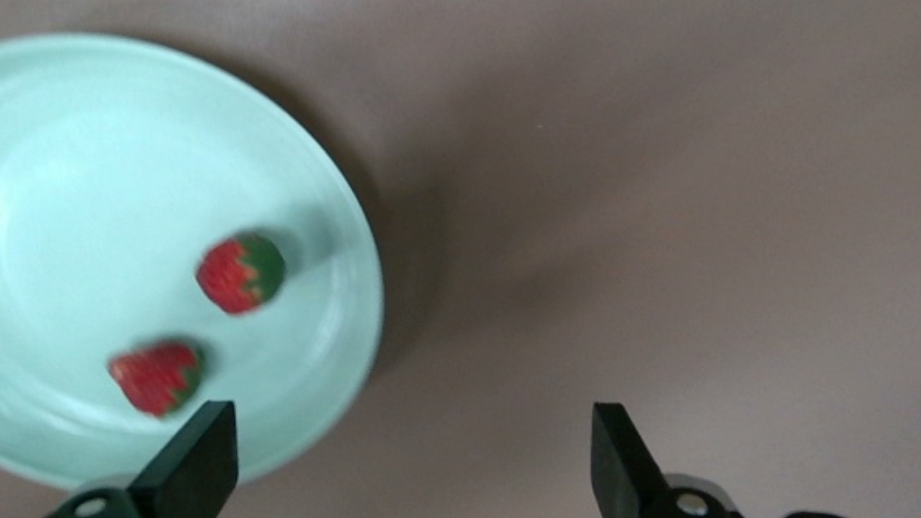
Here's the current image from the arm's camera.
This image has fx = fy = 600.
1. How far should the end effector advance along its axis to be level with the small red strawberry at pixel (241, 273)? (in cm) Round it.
7 cm
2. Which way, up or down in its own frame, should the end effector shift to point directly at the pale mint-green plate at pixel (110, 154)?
Up
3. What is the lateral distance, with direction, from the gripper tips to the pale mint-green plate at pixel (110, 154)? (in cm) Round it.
Left by 12 cm
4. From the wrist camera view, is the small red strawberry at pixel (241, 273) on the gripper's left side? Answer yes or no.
Yes
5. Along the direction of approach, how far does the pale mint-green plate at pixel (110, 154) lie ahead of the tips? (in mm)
75 mm
